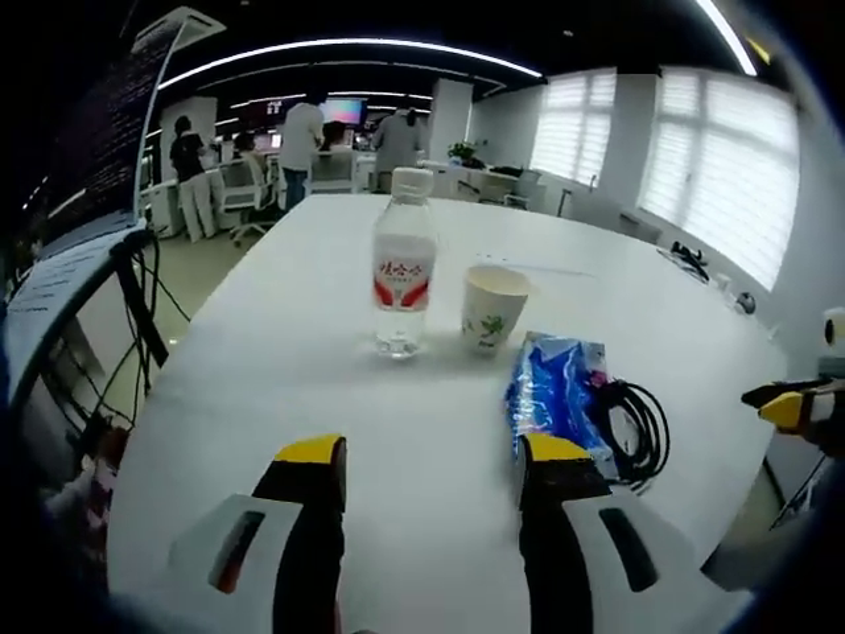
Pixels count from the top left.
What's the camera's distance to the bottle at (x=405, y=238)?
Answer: Roughly 8.3in.
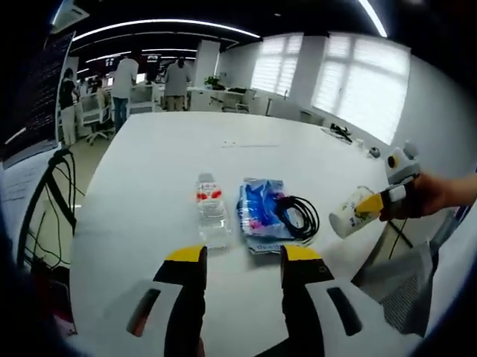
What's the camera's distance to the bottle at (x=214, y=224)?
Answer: Roughly 10.0in.
